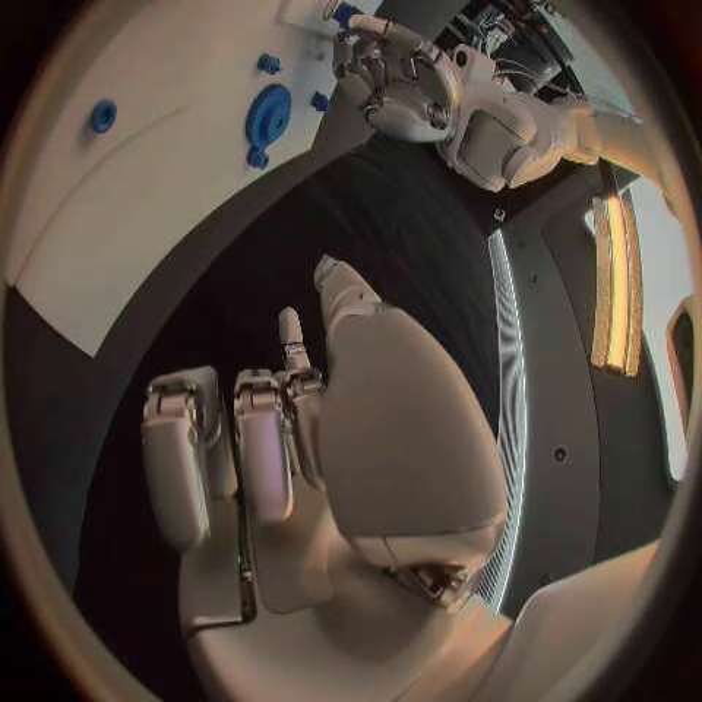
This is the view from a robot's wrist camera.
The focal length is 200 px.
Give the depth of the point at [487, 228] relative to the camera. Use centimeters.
205.6
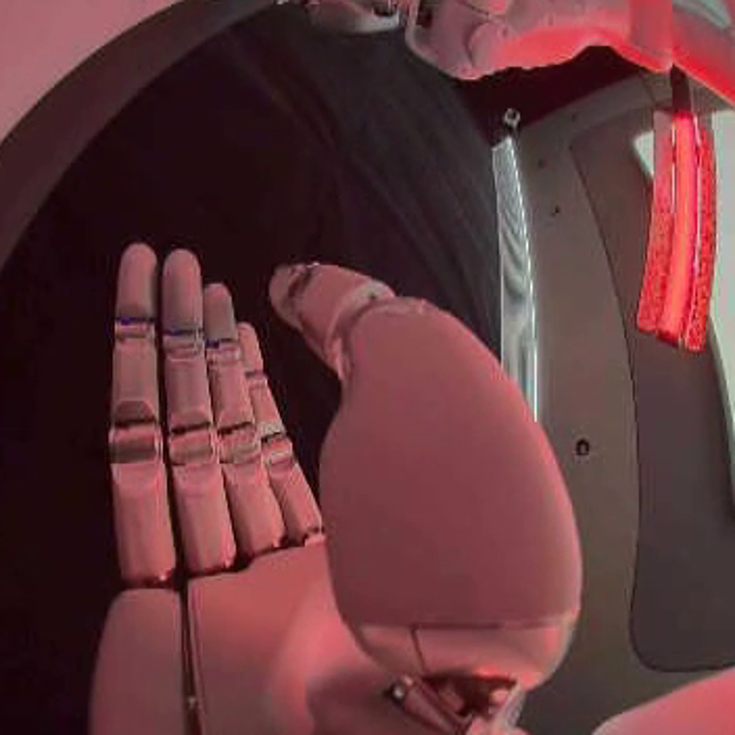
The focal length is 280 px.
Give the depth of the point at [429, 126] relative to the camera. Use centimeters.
140.1
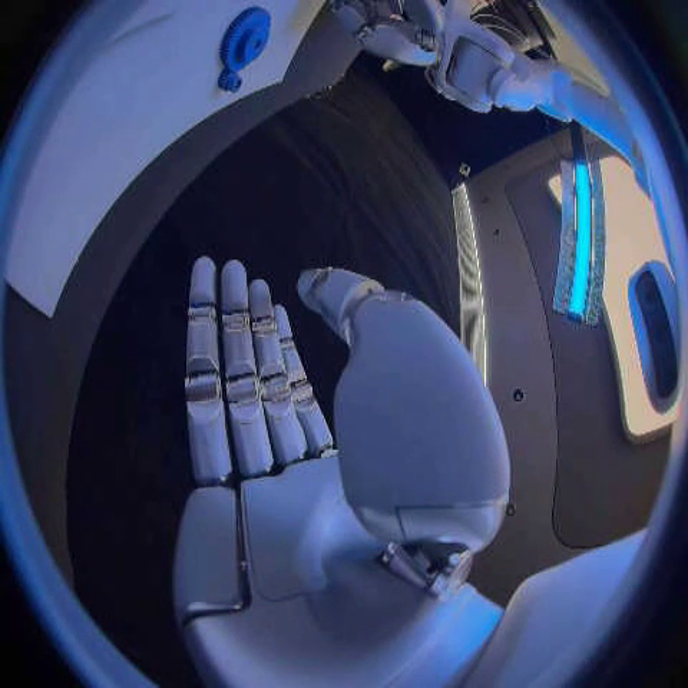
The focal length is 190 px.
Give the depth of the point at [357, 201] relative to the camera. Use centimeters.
94.6
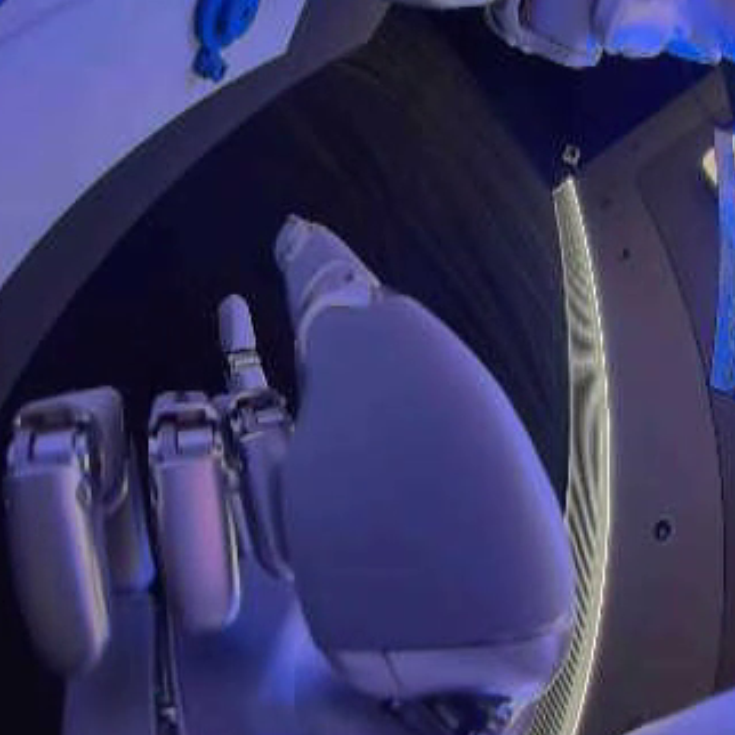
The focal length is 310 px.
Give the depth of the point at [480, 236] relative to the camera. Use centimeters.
132.4
